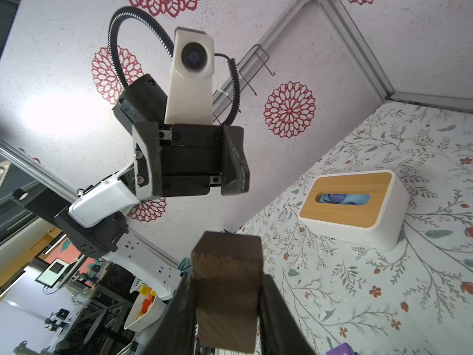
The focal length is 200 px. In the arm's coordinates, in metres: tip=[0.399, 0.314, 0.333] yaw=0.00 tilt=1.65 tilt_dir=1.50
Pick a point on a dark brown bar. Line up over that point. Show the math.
Dark brown bar: pixel (227, 295)
Where the gripper would land: below the image
Error right in the image ≈ 0.006 m
Error up in the image ≈ -0.012 m, ignoring height (the point only appears above the landing spot because of the viewpoint)
Image right, in the arm's axes = (cos(yaw), sin(yaw)) = (cos(0.00), sin(0.00)) = (1.000, 0.000)
Image up, in the arm's axes = (-sin(yaw), cos(yaw)) = (0.000, 1.000)
Move = error right · image right + error up · image up = 0.006 · (1.000, 0.000) + (-0.012) · (0.000, 1.000) = (0.006, -0.012) m
New position = tip + move = (0.399, 0.314) + (0.006, -0.012) = (0.405, 0.302) m
Length of the move = √(0.006² + (-0.012)²) = 0.013 m
Lined up before the move (within 0.02 m)? 0.013 < 0.02, so yes
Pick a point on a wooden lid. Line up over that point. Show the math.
Wooden lid: pixel (351, 203)
Where the gripper would land: below the image
Error right in the image ≈ 0.097 m
Error up in the image ≈ 0.268 m
Image right, in the arm's axes = (cos(yaw), sin(yaw)) = (cos(0.00), sin(0.00)) = (1.000, 0.000)
Image up, in the arm's axes = (-sin(yaw), cos(yaw)) = (0.000, 1.000)
Move = error right · image right + error up · image up = 0.097 · (1.000, 0.000) + 0.268 · (0.000, 1.000) = (0.097, 0.268) m
New position = tip + move = (0.399, 0.314) + (0.097, 0.268) = (0.496, 0.582) m
Length of the move = √(0.097² + 0.268²) = 0.285 m
Lined up before the move (within 0.02 m)? 0.285 ≥ 0.02, so no
